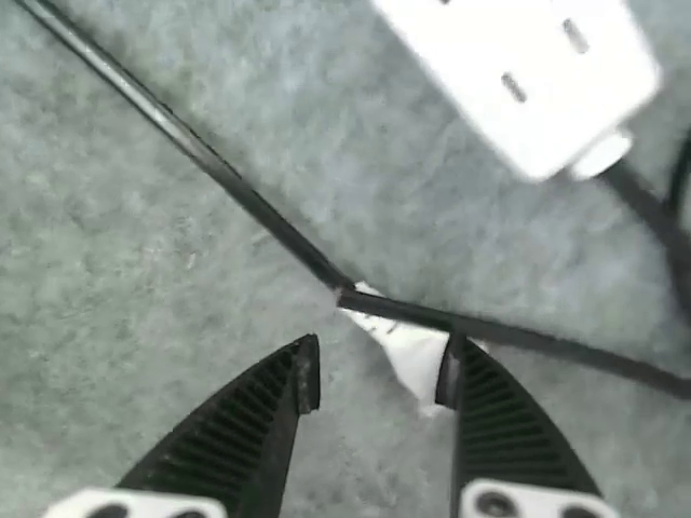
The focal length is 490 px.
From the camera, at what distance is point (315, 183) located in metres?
0.123

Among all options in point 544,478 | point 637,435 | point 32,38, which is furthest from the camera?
point 637,435

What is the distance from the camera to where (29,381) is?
0.557 ft

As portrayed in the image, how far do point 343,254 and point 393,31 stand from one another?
5.5cm

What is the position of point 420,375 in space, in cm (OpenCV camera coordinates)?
(1.7, 3.1, 13.2)

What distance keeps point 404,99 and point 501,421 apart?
0.234ft

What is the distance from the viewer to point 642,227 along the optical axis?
0.378 ft

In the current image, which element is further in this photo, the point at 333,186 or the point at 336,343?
the point at 336,343

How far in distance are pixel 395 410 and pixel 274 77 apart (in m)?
0.102

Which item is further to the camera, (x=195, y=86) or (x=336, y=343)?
(x=336, y=343)

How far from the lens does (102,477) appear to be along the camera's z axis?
0.612ft

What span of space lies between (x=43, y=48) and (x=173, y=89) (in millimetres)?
33

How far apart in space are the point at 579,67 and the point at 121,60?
0.329 ft

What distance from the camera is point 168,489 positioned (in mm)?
77

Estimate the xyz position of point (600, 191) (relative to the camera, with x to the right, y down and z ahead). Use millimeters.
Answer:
(57, -16, 113)

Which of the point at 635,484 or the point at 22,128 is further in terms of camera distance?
the point at 635,484

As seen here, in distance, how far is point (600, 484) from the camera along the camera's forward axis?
152 mm

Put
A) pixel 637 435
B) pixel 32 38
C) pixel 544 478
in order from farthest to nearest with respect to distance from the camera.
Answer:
pixel 637 435 → pixel 32 38 → pixel 544 478

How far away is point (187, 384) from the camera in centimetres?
16.0

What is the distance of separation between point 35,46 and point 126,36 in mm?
25

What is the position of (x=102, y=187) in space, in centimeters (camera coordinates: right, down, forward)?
(-6.9, -2.0, 13.2)

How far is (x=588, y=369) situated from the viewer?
135 mm

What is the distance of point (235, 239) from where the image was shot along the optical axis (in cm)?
13.3
